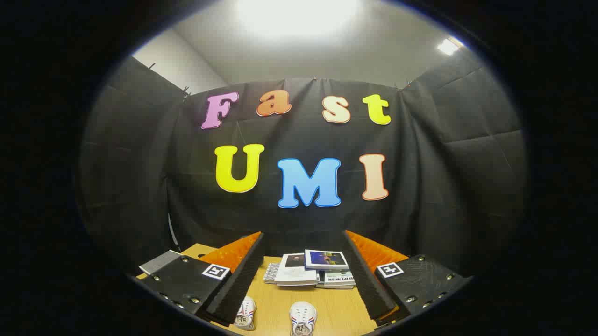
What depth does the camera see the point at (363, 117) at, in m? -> About 0.887 meters
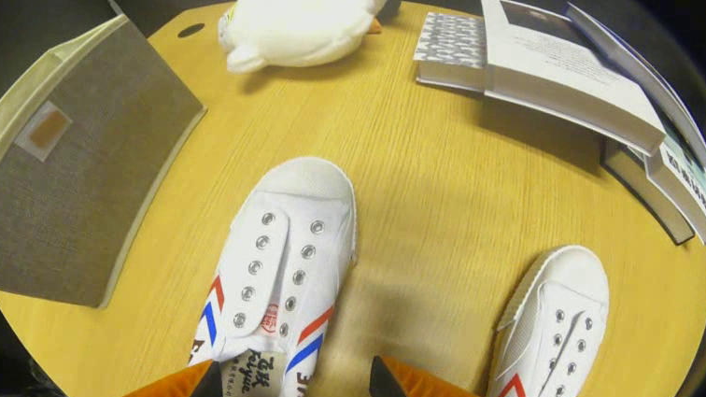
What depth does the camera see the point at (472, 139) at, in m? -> About 0.291 meters
